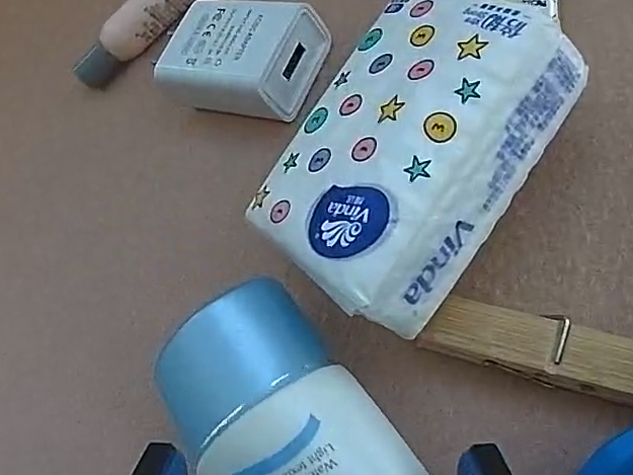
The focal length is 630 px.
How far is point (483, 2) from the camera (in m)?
0.124
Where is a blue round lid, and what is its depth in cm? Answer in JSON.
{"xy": [251, 341], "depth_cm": 13.9}
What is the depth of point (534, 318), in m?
0.128
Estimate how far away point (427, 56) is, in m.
0.127
